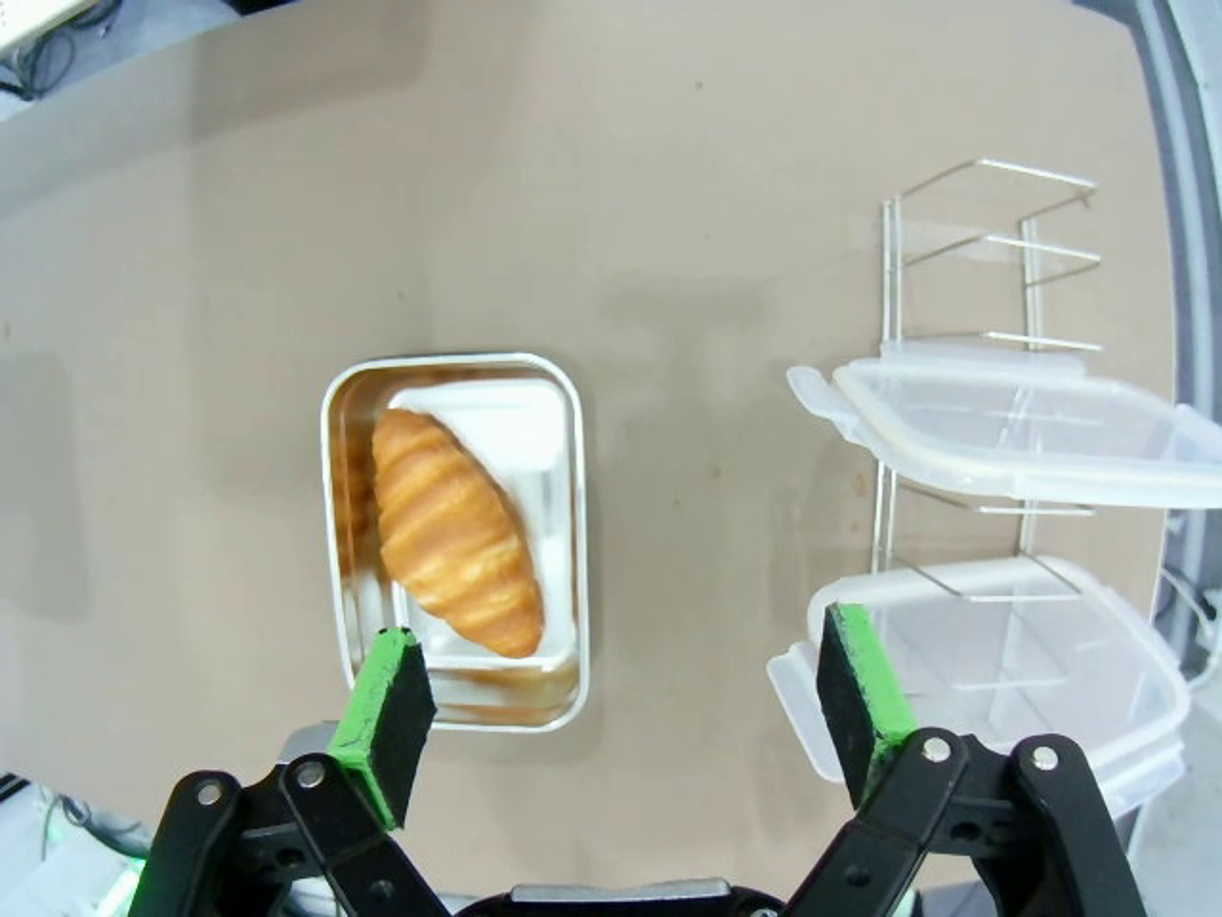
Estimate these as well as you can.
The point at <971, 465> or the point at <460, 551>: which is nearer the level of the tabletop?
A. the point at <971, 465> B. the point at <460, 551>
B.
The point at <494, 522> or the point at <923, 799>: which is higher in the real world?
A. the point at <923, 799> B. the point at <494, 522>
A.
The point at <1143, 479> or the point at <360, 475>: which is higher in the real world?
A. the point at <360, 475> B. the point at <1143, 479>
B.
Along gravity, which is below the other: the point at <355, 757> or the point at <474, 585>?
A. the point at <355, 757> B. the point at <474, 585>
B.
